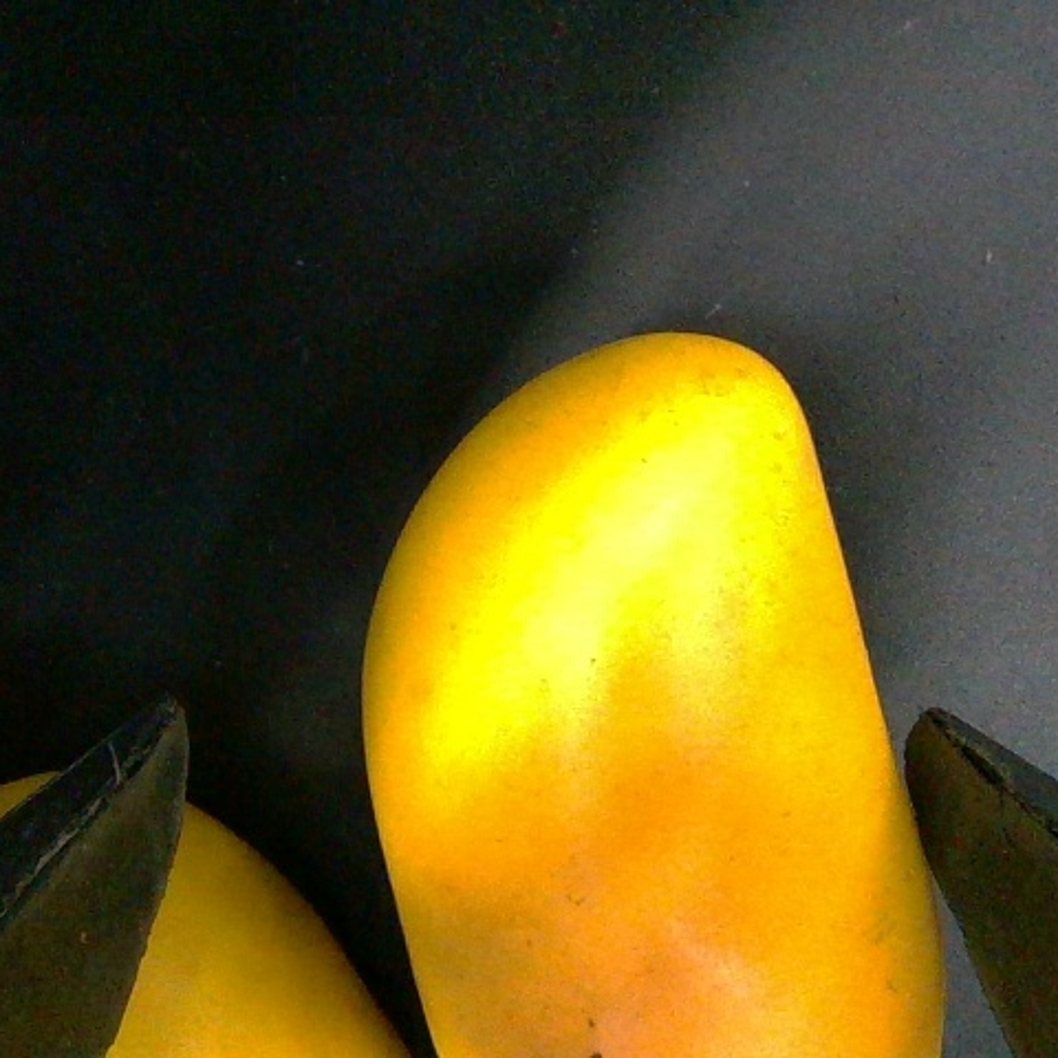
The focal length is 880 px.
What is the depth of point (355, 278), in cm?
12.9
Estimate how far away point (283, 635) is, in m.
0.14
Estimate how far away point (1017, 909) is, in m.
0.08
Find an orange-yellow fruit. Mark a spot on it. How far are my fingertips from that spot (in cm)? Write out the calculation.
Where the fingertips would meet: pixel (543, 737), depth ≈ 10.0 cm
Orange-yellow fruit: pixel (653, 843), depth ≈ 8.3 cm
Ahead = object depth − fingertip depth = 8.3 − 10.0 = -1.7 cm
Right of the fingertips ≈ 0.9 cm
Down from the fingertips ≈ 0.6 cm
Total distance = √(ahead² + right² + down²) = √((-1.7)² + 0.9² + 0.6²) = 2.0 cm
